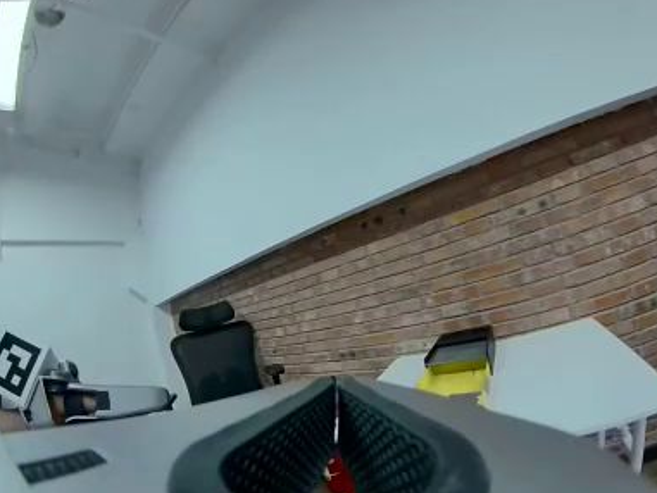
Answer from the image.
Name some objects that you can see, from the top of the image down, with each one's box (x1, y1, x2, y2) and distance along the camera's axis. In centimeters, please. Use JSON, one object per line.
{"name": "black office chair", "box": [171, 300, 285, 405], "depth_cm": 144.1}
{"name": "yellow and black tray", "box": [417, 326, 495, 407], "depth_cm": 70.2}

